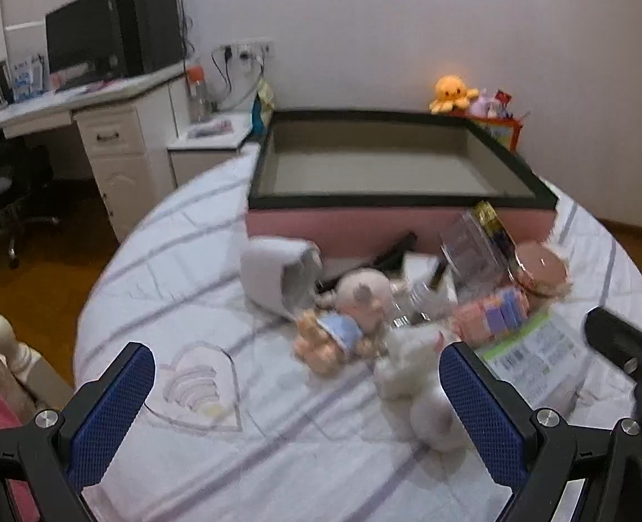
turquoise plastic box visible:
No
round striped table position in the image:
(247,465)
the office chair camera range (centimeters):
113
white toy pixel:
(420,392)
